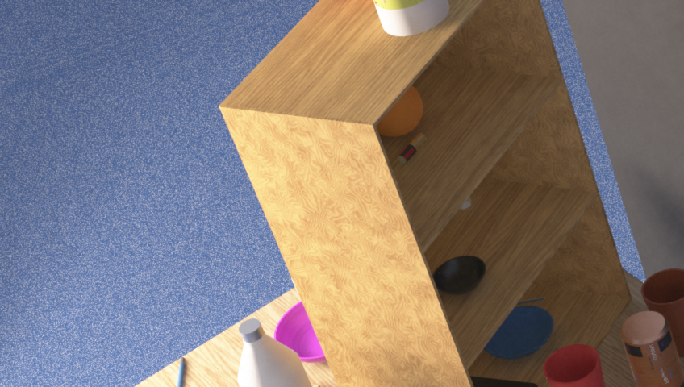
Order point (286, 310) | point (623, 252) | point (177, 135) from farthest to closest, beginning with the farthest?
point (177, 135) → point (623, 252) → point (286, 310)

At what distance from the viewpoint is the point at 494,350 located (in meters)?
2.981

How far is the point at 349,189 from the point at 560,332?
56.0 cm

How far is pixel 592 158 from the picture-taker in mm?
4895

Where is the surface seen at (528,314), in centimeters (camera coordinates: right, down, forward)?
(27.1, 17.5, 301.1)

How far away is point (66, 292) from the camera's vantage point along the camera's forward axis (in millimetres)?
5145

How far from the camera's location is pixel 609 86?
11.006 feet

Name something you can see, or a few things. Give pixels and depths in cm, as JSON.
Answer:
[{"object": "bowl", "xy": [521, 333], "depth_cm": 300.2}]

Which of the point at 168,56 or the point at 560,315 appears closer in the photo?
the point at 560,315

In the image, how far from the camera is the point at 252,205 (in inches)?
204.33

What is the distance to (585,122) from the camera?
5021mm

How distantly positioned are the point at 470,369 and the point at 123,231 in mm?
2427

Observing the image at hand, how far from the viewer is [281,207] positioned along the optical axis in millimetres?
2664

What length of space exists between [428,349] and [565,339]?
0.349m

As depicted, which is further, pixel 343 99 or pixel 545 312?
pixel 545 312

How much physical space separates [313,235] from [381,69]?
0.251 m

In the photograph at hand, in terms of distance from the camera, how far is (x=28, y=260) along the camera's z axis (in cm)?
531.8

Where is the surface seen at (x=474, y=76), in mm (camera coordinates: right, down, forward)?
(182, -161, 2847)
